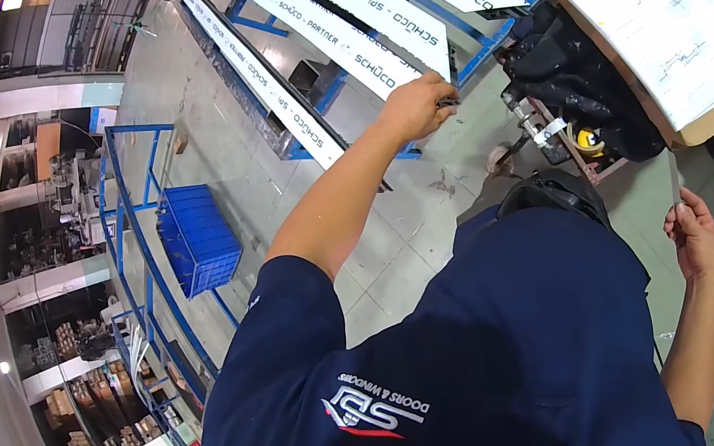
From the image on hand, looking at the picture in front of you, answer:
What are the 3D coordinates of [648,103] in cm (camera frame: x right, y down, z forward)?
(50.0, -22.2, 37.2)

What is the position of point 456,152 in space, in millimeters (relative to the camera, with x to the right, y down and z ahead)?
(434, -318, 1376)

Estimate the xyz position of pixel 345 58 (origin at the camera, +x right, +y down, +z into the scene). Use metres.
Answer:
(-0.036, -0.344, 0.623)

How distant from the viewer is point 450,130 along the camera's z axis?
1363mm

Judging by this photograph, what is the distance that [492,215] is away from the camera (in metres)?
0.545

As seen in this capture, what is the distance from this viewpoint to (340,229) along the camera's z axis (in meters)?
0.412

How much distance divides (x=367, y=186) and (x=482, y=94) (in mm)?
1078

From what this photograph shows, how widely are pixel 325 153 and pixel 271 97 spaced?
0.756ft

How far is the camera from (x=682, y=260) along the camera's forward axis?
31.3 cm

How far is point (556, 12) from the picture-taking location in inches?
18.50

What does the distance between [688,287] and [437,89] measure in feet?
1.671

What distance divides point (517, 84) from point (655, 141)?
309 mm

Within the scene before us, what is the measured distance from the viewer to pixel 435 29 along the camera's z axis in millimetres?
502

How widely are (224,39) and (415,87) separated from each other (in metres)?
0.758

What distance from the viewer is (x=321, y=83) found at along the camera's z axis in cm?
71.9

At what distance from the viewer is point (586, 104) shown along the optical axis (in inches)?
18.91

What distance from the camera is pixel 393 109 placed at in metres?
0.454
